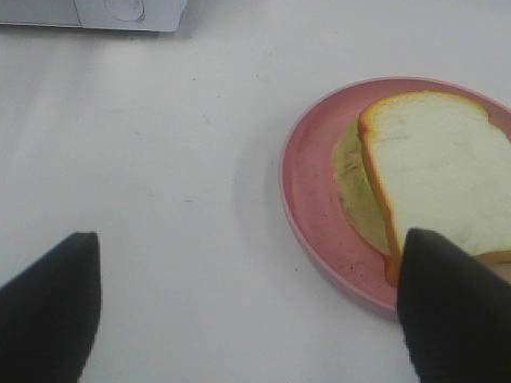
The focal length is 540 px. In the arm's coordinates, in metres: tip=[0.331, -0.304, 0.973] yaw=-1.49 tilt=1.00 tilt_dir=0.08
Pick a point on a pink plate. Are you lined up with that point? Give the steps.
Pink plate: pixel (311, 182)
Where the gripper would land if lowered vertically: below the picture
Offset right in the picture ≈ 0.055 m
Offset up in the picture ≈ 0.168 m
Picture right, in the arm's axes = (cos(yaw), sin(yaw)) = (cos(-1.49), sin(-1.49)) = (0.081, -0.997)
Picture up, in the arm's axes = (-sin(yaw), cos(yaw)) = (0.997, 0.081)
Move = offset right × picture right + offset up × picture up = 0.055 × (0.081, -0.997) + 0.168 × (0.997, 0.081) = (0.172, -0.041) m
New position = tip + move = (0.331, -0.304) + (0.172, -0.041) = (0.503, -0.345) m
Length of the move = √(0.172² + (-0.041)²) = 0.177 m
Lined up (within 0.02 m)? 0.177 ≥ 0.02, so no
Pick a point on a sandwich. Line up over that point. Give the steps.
Sandwich: pixel (456, 178)
Where the gripper would land if lowered vertically: below the picture
Offset right in the picture ≈ 0.144 m
Offset up in the picture ≈ 0.144 m
Picture right, in the arm's axes = (cos(yaw), sin(yaw)) = (cos(-1.49), sin(-1.49)) = (0.081, -0.997)
Picture up, in the arm's axes = (-sin(yaw), cos(yaw)) = (0.997, 0.081)
Move = offset right × picture right + offset up × picture up = 0.144 × (0.081, -0.997) + 0.144 × (0.997, 0.081) = (0.155, -0.132) m
New position = tip + move = (0.331, -0.304) + (0.155, -0.132) = (0.486, -0.436) m
Length of the move = √(0.155² + (-0.132)²) = 0.204 m
Lined up already (within 0.02 m)? 0.204 ≥ 0.02, so no
